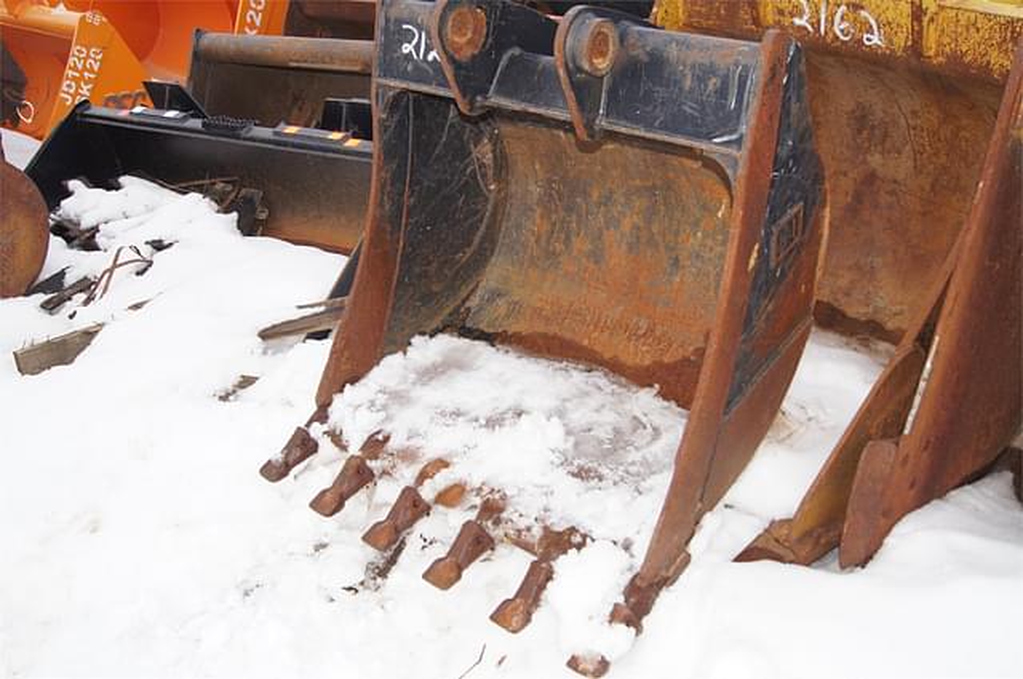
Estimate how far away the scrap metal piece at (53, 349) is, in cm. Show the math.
Edge pixels: (13, 356), (103, 327)
Physical size ~ 33.3 cm
Apparent size = sqrt((103 - 13)**2 + (356 - 327)**2) = 95 px
Focal length ~ 1000 px
Depth = focal length * physical size / apparent size = 1000 * 33.3 / 95 = 350.5 cm
